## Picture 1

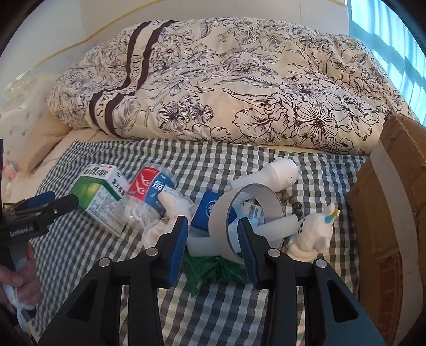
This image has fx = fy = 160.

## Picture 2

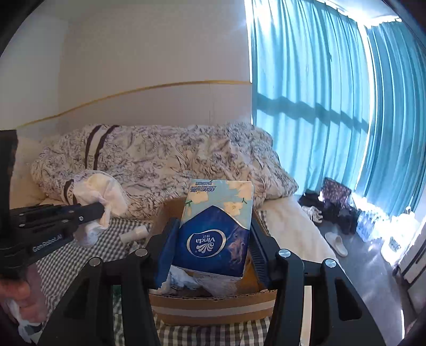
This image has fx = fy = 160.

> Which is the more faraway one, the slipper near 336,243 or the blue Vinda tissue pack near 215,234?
slipper
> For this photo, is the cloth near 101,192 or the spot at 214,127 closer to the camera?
cloth near 101,192
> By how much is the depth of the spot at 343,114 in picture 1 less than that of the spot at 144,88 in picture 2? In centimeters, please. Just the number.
89.2
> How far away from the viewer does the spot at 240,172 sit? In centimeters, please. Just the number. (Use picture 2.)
59.0
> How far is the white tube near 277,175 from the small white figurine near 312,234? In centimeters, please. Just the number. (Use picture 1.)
9.7
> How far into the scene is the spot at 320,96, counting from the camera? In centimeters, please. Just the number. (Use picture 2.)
115.7
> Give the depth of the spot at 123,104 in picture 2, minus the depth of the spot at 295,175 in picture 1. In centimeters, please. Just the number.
94.7
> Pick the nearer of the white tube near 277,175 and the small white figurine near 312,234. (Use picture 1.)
small white figurine
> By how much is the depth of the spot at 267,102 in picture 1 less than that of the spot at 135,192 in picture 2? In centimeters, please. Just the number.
33.4
